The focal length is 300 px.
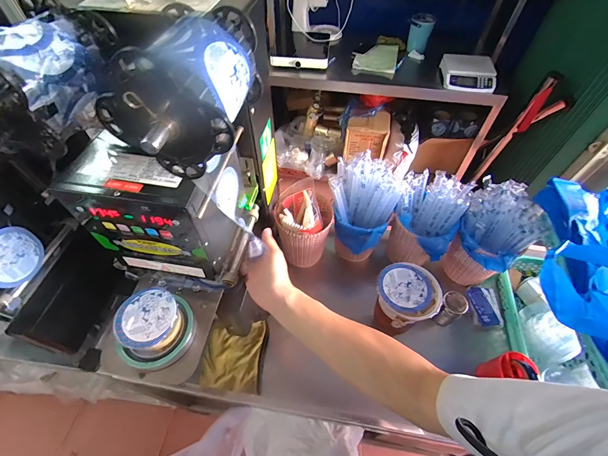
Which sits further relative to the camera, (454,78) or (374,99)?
(374,99)

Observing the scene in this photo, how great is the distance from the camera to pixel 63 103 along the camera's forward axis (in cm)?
33.2

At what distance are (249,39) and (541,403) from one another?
0.467 meters

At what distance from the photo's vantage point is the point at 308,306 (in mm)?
455

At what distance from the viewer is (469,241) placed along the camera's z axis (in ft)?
2.121

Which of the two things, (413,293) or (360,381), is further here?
(413,293)

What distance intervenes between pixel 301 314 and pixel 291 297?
3.0 centimetres

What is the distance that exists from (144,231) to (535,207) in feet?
2.359

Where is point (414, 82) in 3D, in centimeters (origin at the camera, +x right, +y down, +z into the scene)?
(58.2, -76.7, 157.5)

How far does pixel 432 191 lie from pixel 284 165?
1328 millimetres

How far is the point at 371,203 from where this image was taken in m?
0.673

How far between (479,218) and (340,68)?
54.34 inches

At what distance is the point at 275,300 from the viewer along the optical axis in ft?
1.525

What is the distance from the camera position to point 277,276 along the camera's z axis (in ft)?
1.555

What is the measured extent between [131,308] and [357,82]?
152.3 cm

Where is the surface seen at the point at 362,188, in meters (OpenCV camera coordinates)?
(0.127, -0.086, 0.647)

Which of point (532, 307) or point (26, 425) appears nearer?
point (532, 307)

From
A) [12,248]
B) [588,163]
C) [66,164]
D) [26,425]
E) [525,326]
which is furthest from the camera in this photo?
[588,163]

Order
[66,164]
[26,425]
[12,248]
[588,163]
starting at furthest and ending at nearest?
[588,163], [26,425], [12,248], [66,164]

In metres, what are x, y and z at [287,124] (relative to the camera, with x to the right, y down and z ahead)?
(-0.113, -0.700, 2.021)

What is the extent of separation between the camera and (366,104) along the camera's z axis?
169.9 centimetres

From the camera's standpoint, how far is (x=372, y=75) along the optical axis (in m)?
1.558

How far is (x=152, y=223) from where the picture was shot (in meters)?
0.401
